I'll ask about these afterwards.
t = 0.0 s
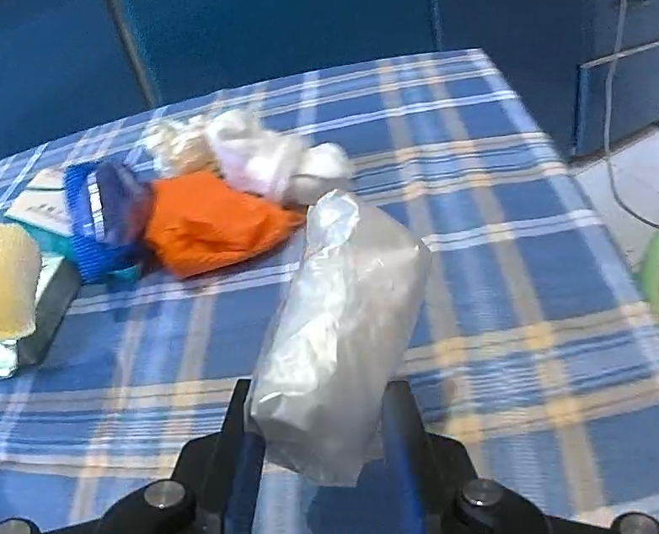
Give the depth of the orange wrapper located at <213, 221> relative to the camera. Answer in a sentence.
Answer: Looking through the camera, the orange wrapper located at <213, 221> is about 263 mm away.
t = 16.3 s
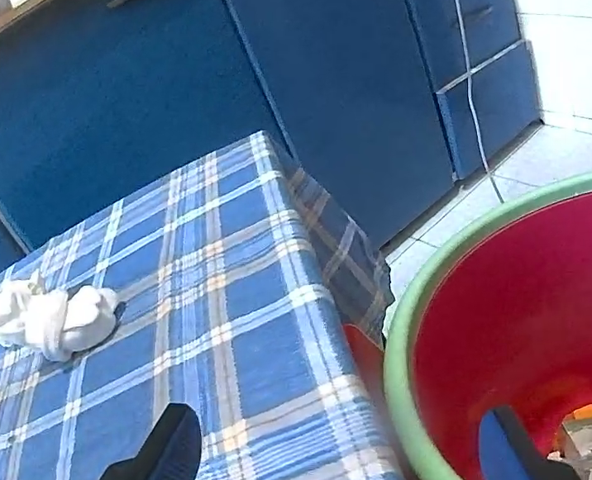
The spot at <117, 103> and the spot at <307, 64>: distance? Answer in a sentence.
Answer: distance from the spot at <117, 103> to the spot at <307, 64> is roughly 347 mm
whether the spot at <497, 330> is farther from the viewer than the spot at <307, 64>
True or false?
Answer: false
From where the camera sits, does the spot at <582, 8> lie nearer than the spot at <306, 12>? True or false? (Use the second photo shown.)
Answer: false
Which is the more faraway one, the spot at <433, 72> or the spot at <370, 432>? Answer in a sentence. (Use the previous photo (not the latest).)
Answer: Comparing the spot at <433, 72> with the spot at <370, 432>, the object at greater depth is the spot at <433, 72>.
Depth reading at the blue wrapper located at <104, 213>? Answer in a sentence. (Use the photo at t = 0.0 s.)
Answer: The camera is separated from the blue wrapper located at <104, 213> by 239 mm.
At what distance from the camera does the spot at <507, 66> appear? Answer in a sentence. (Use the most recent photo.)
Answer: Looking through the camera, the spot at <507, 66> is about 1177 mm away.
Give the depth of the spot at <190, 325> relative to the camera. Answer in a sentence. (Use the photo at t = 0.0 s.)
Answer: The estimated depth of the spot at <190, 325> from the camera is 251 mm.
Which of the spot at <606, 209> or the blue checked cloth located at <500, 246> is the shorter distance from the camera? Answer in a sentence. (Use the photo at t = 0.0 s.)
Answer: In the depth comparison of the spot at <606, 209> and the blue checked cloth located at <500, 246>, the closer one is the blue checked cloth located at <500, 246>.
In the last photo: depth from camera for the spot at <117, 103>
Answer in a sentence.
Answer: The estimated depth of the spot at <117, 103> from the camera is 715 mm.
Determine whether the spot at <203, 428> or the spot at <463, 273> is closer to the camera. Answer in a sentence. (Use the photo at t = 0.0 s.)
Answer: Comparing the spot at <203, 428> with the spot at <463, 273>, the nearer to the camera is the spot at <203, 428>.
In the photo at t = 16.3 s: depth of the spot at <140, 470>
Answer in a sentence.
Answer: The camera is separated from the spot at <140, 470> by 86 mm.
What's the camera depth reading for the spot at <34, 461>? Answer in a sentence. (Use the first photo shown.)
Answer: Relative to the camera, the spot at <34, 461> sits at a depth of 203 mm.
